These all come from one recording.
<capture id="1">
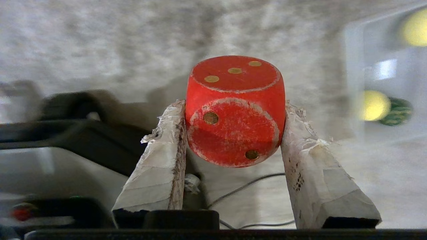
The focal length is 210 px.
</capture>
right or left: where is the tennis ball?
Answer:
right
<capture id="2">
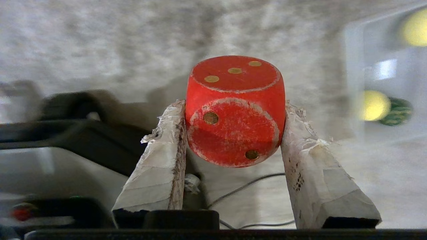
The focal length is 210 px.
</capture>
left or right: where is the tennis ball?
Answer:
right
